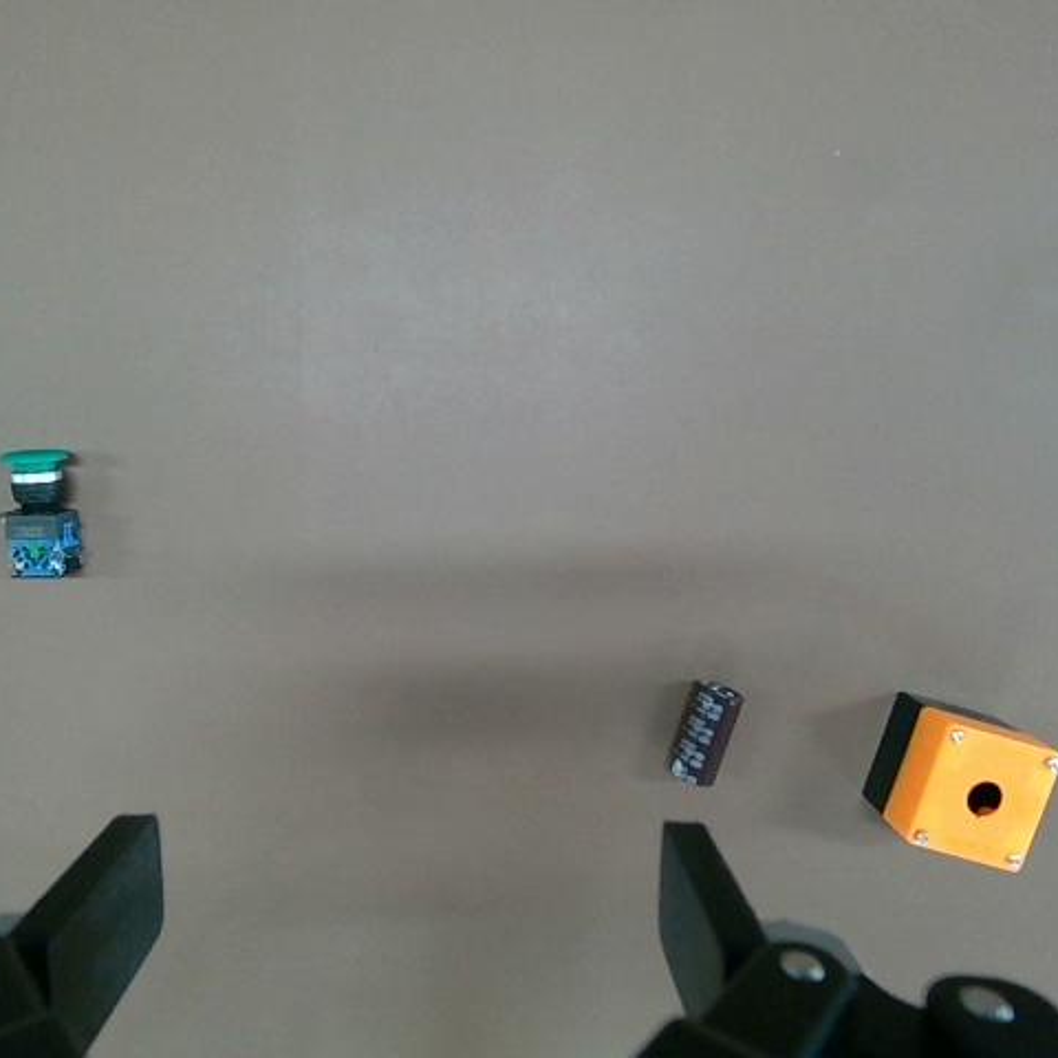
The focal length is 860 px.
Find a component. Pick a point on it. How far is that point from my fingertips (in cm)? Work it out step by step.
Where the fingertips would meet: pixel (418, 843), depth ≈ 16.4 cm
Component: pixel (957, 781), depth ≈ 50.0 cm
Forward = object depth - fingertip depth = 50.0 - 16.4 = 33.6 cm
Right of the fingertips ≈ 29.6 cm
Down from the fingertips ≈ 8.8 cm
Straight-line distance = √(forward² + right² + down²) = √(33.6² + 29.6² + 8.8²) = 45.6 cm
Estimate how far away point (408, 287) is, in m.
0.525
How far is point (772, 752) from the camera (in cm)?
56.4
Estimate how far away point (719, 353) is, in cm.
52.8
